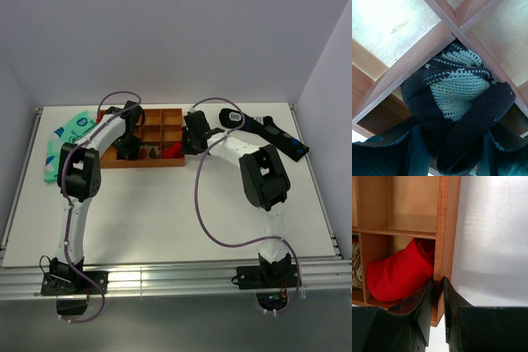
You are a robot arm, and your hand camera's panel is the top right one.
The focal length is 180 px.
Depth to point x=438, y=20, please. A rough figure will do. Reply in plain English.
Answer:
0.13 m or so.
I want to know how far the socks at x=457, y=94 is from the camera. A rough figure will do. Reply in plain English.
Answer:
It's 0.09 m away.
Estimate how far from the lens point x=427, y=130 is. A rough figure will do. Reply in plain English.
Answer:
About 0.09 m from the camera.
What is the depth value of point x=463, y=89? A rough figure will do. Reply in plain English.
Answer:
Approximately 0.09 m.
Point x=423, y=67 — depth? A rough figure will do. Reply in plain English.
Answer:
It's 0.10 m away.
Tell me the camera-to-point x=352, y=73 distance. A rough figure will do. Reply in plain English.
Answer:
Roughly 0.14 m.
